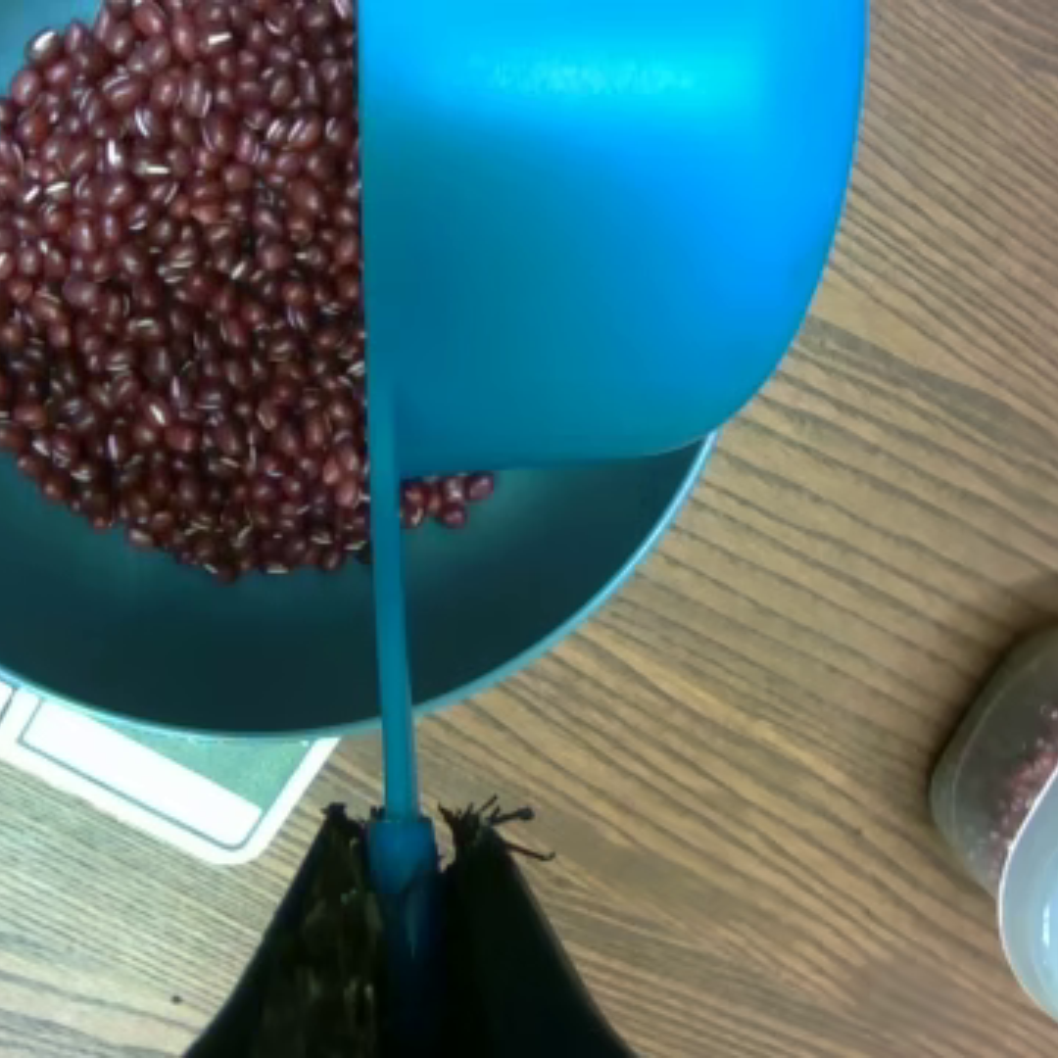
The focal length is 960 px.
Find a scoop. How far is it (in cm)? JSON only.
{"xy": [606, 136], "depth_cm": 8.1}
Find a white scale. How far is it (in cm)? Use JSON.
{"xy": [207, 792], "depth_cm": 25.9}
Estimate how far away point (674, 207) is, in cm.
8.4
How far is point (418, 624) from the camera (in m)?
0.196
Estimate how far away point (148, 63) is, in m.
0.191
